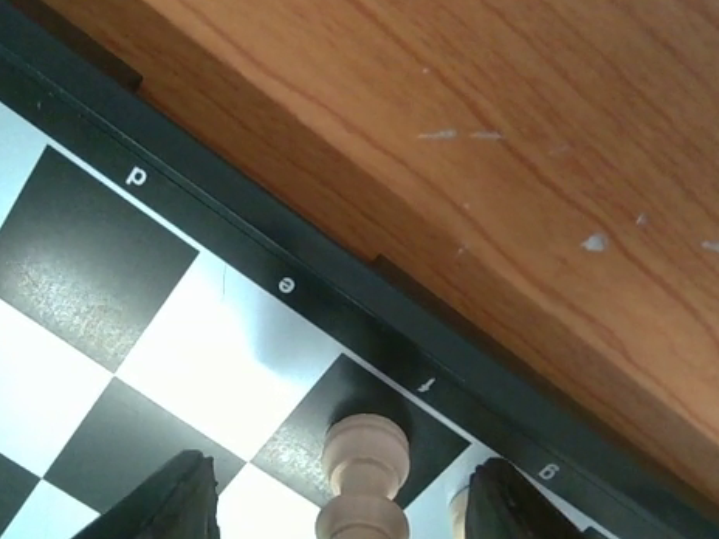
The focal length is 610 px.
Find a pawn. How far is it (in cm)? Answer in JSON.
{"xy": [363, 528], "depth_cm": 9.2}
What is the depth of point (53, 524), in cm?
13.0
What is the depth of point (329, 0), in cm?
10.8
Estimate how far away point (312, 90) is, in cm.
11.4
